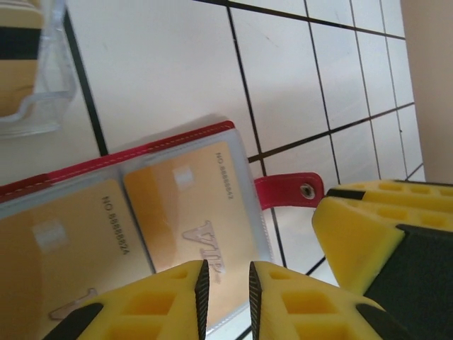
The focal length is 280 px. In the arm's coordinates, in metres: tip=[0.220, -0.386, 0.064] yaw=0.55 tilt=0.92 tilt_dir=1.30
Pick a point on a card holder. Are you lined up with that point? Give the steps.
Card holder: pixel (105, 166)
Spot straight below the gripper: (164, 256)
Offset right in the picture: about -0.024 m
Offset up in the picture: about 0.038 m
Picture right, in the arm's axes = (cos(yaw), sin(yaw)) = (cos(0.55), sin(0.55)) = (0.853, 0.523)
Picture up, in the arm's axes = (-sin(yaw), cos(yaw)) = (-0.523, 0.853)
Move = offset right * picture right + offset up * picture up = -0.024 * (0.853, 0.523) + 0.038 * (-0.523, 0.853) = (-0.040, 0.020) m
Target = tip + move = (0.220, -0.386) + (-0.040, 0.020) = (0.180, -0.366) m
Length of the move = sqrt((-0.040)^2 + 0.020^2) = 0.045 m
Lined up (within 0.02 m)? 0.045 >= 0.02, so no
